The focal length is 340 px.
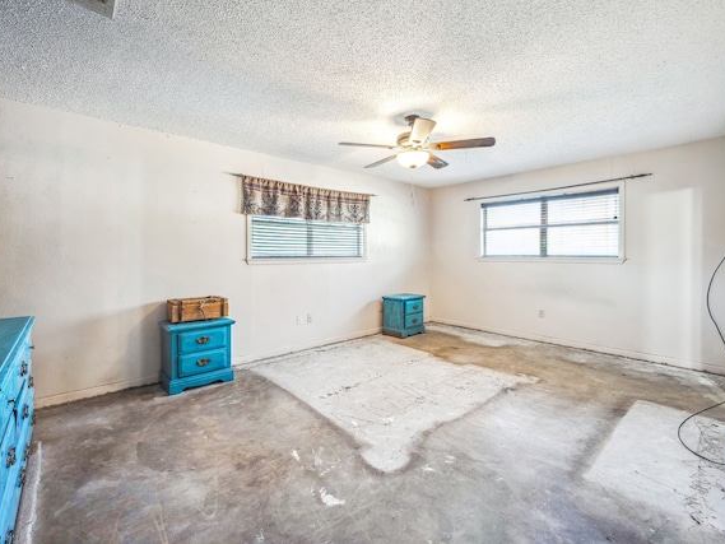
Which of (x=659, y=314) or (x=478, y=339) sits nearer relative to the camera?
(x=659, y=314)

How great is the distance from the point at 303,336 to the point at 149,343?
1.75 meters

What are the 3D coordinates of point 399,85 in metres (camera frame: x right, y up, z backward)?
(0.26, 1.31, -2.39)

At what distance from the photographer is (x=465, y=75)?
2.29 metres

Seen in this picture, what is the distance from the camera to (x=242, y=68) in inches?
85.3

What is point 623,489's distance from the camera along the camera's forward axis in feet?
5.94

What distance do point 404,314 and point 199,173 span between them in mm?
3177

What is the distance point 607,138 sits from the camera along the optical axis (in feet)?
11.5

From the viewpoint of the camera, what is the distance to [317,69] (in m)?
2.19

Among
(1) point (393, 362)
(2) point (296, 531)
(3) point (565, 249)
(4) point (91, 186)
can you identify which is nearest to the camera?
(2) point (296, 531)

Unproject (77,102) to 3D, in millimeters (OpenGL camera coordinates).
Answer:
(-2236, 1325, -2583)

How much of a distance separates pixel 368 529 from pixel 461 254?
4717mm

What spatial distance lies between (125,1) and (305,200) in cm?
277

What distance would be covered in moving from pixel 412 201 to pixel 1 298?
199 inches

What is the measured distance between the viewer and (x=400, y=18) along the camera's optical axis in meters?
1.74

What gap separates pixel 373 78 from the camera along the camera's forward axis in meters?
2.29

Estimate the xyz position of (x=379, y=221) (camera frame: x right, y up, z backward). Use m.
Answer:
(0.25, 0.79, -5.25)

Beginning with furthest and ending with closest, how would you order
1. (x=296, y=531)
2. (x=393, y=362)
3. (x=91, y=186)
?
1. (x=393, y=362)
2. (x=91, y=186)
3. (x=296, y=531)

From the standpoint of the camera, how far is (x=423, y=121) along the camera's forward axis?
107 inches

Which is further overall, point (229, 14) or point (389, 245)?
point (389, 245)

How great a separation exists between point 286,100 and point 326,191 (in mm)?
1930

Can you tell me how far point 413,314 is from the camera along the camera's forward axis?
510 cm

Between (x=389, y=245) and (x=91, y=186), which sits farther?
(x=389, y=245)
